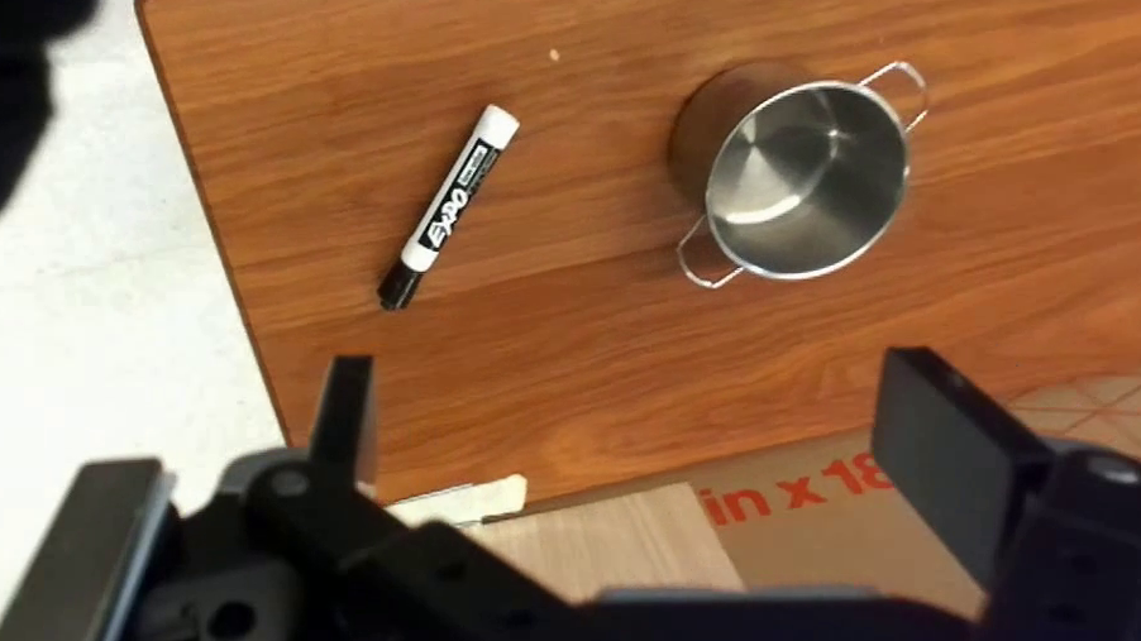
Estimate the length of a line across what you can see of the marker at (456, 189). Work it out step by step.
True size ≈ 12.4 cm
Endpoints: (383, 307), (506, 111)
Size in the image = √((506 - 383)² + (307 - 111)²) = 231 px
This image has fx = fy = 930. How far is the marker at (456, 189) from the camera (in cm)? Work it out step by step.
Depth = focal length × true size / size in the image = 930 × 12.4 / 231 = 49.9 cm
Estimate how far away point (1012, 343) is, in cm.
54.7
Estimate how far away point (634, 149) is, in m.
0.480
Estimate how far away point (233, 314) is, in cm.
135.1
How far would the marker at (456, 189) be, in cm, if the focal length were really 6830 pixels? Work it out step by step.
Depth = focal length × true size / size in the image = 6830 × 12.4 / 231 = 366.6 cm
